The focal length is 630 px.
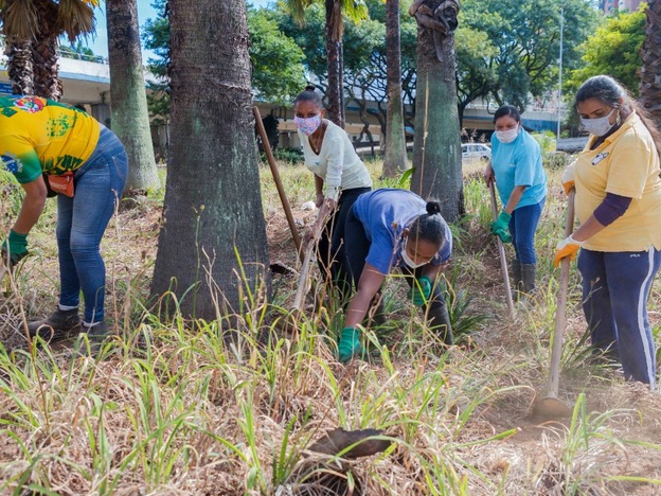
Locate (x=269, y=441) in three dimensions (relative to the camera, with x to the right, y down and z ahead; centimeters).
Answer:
(-20, 65, 210)

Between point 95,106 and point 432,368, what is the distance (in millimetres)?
34403

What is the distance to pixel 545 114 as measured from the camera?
49891 mm

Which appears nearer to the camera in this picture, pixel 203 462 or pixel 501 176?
pixel 203 462

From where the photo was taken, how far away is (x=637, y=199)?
2847 millimetres

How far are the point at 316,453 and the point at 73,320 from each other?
2144 mm

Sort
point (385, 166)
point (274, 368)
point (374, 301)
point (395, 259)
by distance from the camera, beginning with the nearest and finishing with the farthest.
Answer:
1. point (274, 368)
2. point (395, 259)
3. point (374, 301)
4. point (385, 166)

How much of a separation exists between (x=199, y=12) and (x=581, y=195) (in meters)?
2.12

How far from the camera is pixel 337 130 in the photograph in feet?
13.1

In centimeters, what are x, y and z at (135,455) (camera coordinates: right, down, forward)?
(-58, 61, 185)

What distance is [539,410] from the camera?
2794 mm

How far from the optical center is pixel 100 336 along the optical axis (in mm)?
3130

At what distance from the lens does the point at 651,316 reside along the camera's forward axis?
4.52 metres

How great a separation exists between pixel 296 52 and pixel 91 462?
24600 millimetres

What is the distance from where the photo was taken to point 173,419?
2.07 m

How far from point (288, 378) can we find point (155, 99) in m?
25.8

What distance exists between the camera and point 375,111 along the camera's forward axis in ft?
107

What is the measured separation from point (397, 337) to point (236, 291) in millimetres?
978

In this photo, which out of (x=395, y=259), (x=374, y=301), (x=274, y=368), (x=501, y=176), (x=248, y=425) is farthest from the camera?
(x=501, y=176)

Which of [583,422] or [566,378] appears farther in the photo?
[566,378]

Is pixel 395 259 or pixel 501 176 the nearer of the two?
pixel 395 259

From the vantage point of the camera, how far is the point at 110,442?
206 cm

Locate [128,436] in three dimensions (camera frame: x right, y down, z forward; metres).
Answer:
(-0.68, 0.63, 2.11)
